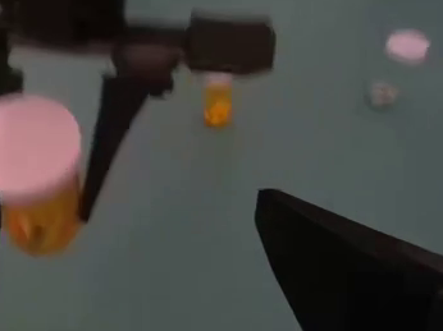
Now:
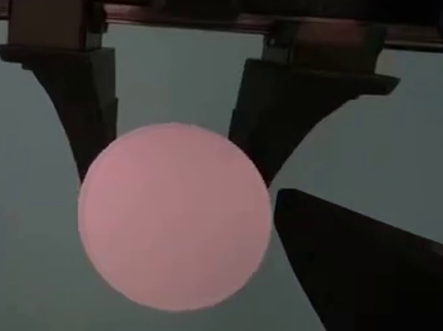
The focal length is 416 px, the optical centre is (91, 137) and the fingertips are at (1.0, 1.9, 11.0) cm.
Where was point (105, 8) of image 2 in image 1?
[7, 36]
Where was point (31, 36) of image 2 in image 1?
out of view
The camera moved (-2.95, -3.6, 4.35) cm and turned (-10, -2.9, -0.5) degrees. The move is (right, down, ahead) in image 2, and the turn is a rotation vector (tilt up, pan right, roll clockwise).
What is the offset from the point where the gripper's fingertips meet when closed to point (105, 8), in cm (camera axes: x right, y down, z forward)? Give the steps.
Match in image 1: (7, 36)
Lens distortion: small
Without the rotation = (7, 36) rotated by (10, 2.9, 0.5) degrees = (26, -45)
Shift in x = 26 − 105 = -79 px
Pixels from centre = 26 − 91 = -65 px
Depth = (focal length × move right − pixels from centre × move ahead) / shift = (416 × (-2.95) − (-65) × 4.35) / (-79) = (-1227.2 − (-282.75)) / (-79) = -944.45 / (-79) = 12.0 cm
Right of the camera = (x − centre x) × depth / focal length = (105 − 91) × 12.0 / 416 = 0.4 cm
Down from the camera = (y − centre y) × depth / focal length = (8 − 137) × 12.0 / 416 = -3.7 cm
Offset = (right, down, depth) − fingertips = (0.4, -3.7, 12.0) − (1.0, 1.9, 11.0) = (-0.6, -5.6, 1.0) cm
Between the fingers? no
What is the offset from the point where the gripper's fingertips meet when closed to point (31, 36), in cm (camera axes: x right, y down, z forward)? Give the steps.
Match in image 1: out of view, so can't triangulate
Depth ≈ 11.9 cm
Right of the camera = (x − centre x) × depth / focal length = (31 − 91) × 11.9 / 416 = -1.7 cm
Down from the camera = (y − centre y) × depth / focal length = (36 − 137) × 11.9 / 416 = -2.9 cm
Offset = (right, down, depth) − fingertips = (-1.7, -2.9, 11.9) − (1.0, 1.9, 11.0) = (-2.7, -4.8, 0.9) cm
Between the fingers? no
